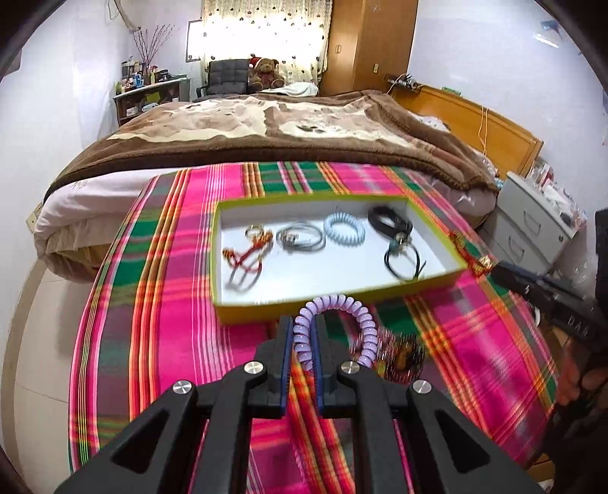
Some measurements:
- Estimate how far from the lens pixel column 347, row 104 is. Measure in m. Tell me briefly.
- It's 1.46 m away.
- Next, the distance between pixel column 103, row 288 and pixel column 213, row 341. Measure in m. Tell me briefly.
- That's roughly 0.15 m.
- How far back from the lens is pixel column 323, row 87 in m? Tell me briefly.
- 2.03 m.
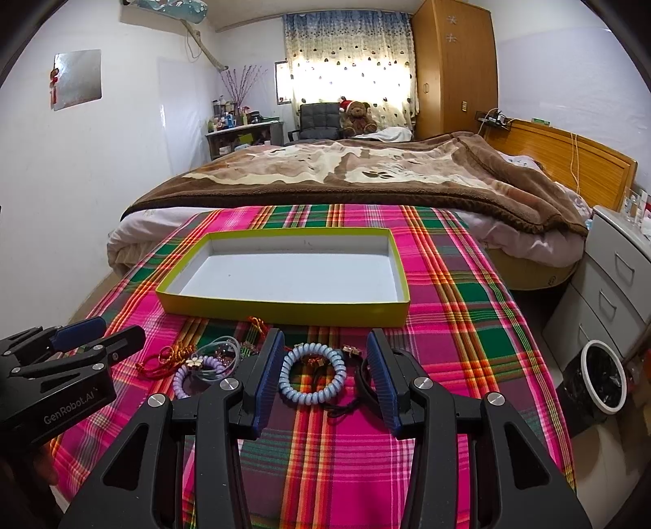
- Estimate how far from the lens pixel column 517, row 374 is. Measure in m. Tell me briefly.
- It's 0.17 m away.
- Next, the distance between pixel column 134, row 340 and pixel column 321, row 92. Measure in m. Tell me briefly.
- That's roughly 2.82 m.
- How far back from the lens is pixel column 272, row 156 in m? Tell me briefly.
- 1.34 m.
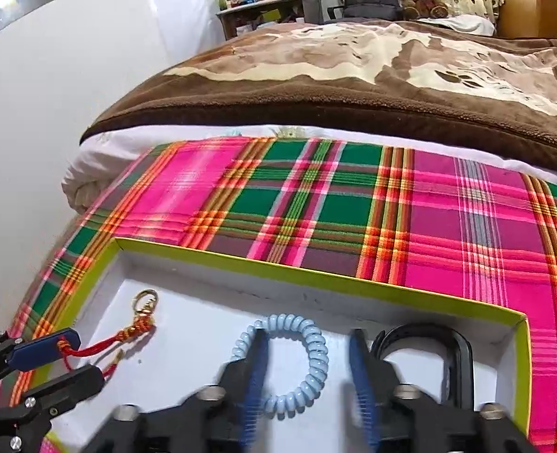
- Estimate how far from the lens pixel column 143, row 335 is. Measure in m. Tell me briefly.
- It's 0.17 m away.
- Next, the distance between pixel column 143, row 335 and pixel column 547, row 339. Measure in m. Tell me briefly.
- That's roughly 0.26 m.
- How far back from the lens is pixel column 427, row 164 in m? Tell me briefly.
- 0.23 m.
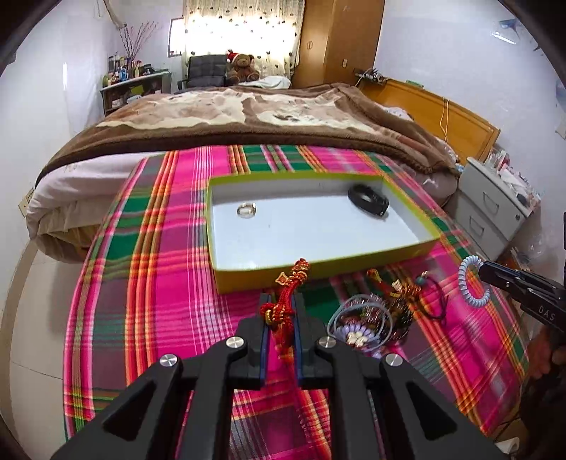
- Estimate how far from the lens pixel column 209, row 190 is. Measure in m. Tell me briefly.
- It's 0.24 m away.
- Next, the distance between pixel column 209, row 190 and pixel column 324, row 396. Measure in m. Tell me briefly.
- That's roughly 0.24 m.
- How far back from the lens is pixel column 199, row 298 in m? Tell me briefly.
- 0.18 m.
